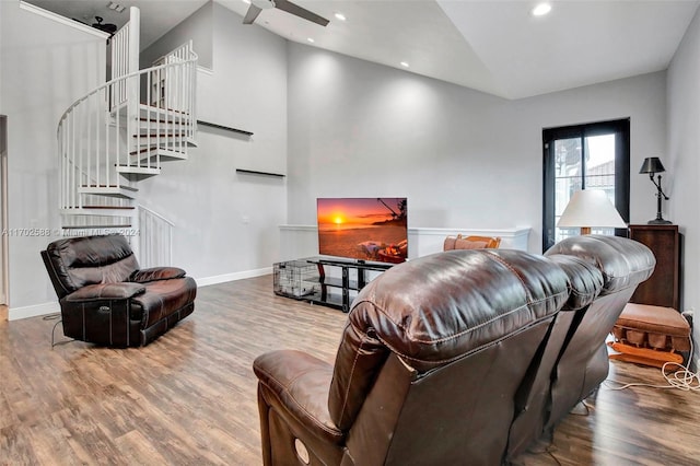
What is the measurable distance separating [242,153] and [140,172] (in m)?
2.64

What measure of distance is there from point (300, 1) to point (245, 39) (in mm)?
2686

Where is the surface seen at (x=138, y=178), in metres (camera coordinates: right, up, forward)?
(-2.78, 0.71, 4.62)

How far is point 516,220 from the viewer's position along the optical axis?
194 inches

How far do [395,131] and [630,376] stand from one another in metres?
4.62

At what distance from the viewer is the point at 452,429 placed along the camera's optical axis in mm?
1003

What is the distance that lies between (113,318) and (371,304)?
3.37 m

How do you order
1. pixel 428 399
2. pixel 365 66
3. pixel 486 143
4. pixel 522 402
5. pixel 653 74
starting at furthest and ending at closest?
1. pixel 365 66
2. pixel 486 143
3. pixel 653 74
4. pixel 522 402
5. pixel 428 399

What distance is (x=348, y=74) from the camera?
655cm

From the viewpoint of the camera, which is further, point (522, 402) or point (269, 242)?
point (269, 242)

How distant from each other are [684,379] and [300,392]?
9.77 ft

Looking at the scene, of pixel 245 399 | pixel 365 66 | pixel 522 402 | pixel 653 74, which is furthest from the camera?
pixel 365 66

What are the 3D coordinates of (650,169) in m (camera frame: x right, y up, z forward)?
(2.98, 0.63, 3.49)

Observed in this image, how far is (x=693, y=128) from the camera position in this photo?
9.11 ft

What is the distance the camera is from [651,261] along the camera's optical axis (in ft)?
5.61

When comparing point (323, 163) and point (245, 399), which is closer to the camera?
point (245, 399)

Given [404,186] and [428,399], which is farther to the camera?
[404,186]

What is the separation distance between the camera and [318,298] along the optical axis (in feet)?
16.4

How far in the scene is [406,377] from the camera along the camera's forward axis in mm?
747

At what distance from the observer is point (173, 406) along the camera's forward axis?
2.28m

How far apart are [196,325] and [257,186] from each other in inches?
143

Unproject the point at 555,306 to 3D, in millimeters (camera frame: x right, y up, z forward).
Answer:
(548, -197, 940)

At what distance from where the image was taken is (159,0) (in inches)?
231
